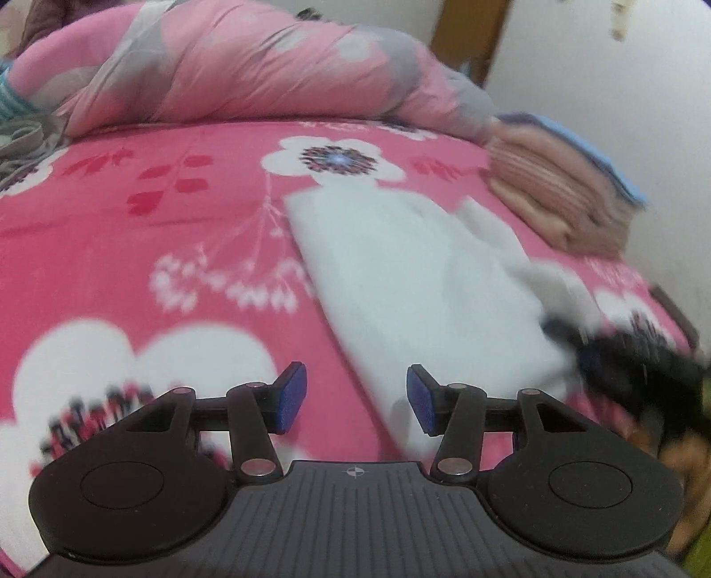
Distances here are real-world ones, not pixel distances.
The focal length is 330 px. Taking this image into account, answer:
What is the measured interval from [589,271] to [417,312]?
39.2cm

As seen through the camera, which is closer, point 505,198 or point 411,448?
point 411,448

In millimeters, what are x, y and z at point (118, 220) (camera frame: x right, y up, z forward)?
(-252, 77, 280)

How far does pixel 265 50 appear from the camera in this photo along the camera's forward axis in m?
0.501

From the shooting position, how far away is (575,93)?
113.3cm

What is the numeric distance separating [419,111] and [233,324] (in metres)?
0.836

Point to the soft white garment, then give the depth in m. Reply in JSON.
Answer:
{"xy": [418, 285], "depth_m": 0.264}

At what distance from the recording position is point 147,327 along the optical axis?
196 mm

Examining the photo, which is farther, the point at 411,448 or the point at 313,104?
the point at 313,104

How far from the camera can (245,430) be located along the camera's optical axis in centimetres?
7.4

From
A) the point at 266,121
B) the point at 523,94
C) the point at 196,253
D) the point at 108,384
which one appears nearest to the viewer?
the point at 108,384

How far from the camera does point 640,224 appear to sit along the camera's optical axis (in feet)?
3.143

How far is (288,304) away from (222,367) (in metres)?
0.075

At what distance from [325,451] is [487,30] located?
7.836 ft

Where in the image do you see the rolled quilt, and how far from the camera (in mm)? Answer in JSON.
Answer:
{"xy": [267, 67], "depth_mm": 520}

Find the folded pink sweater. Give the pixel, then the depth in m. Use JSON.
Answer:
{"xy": [556, 196], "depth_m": 0.467}

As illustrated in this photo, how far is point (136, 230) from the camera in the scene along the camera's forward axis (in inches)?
10.83

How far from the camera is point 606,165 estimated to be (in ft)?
1.194

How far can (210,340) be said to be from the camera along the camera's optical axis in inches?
8.01

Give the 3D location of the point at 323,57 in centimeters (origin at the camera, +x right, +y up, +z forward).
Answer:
(-7.0, 49.1, 56.7)

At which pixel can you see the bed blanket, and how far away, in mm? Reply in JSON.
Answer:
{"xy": [213, 187], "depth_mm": 381}
